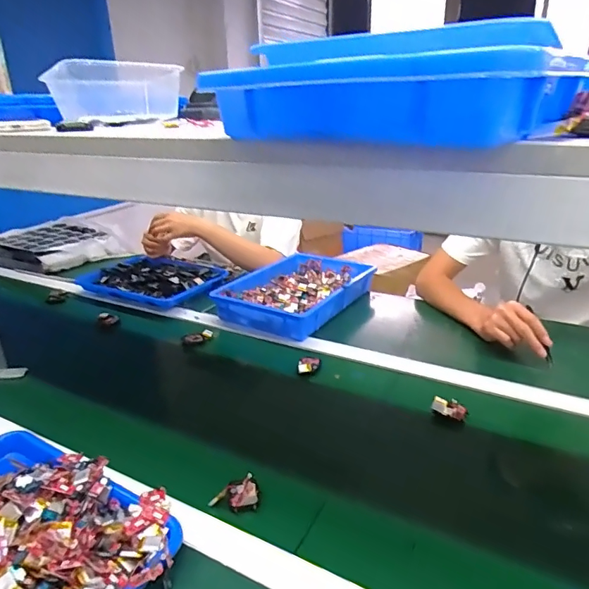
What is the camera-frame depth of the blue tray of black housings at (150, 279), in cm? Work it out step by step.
Opposite edges: (75, 281), (226, 272)
Physical size across the line of sight ≈ 37.9 cm
Apparent size = sqrt((226 - 75)^2 + (281 - 272)^2) = 151 px
Focal length ≈ 460 px
Distance from the camera = focal length * physical size / apparent size = 460 * 37.9 / 151 = 115.5 cm
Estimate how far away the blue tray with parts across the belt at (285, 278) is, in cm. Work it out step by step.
Opposite edges: (235, 324), (372, 266)
Physical size across the line of sight ≈ 35.7 cm
Apparent size = sqrt((372 - 235)^2 + (324 - 266)^2) = 149 px
Distance from the camera = focal length * physical size / apparent size = 460 * 35.7 / 149 = 110.2 cm
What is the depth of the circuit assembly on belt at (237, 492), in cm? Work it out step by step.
Opposite edges: (208, 506), (256, 481)
Physical size across the line of sight ≈ 6.6 cm
Apparent size = sqrt((256 - 208)^2 + (506 - 481)^2) = 54 px
Distance from the camera = focal length * physical size / apparent size = 460 * 6.6 / 54 = 56.2 cm
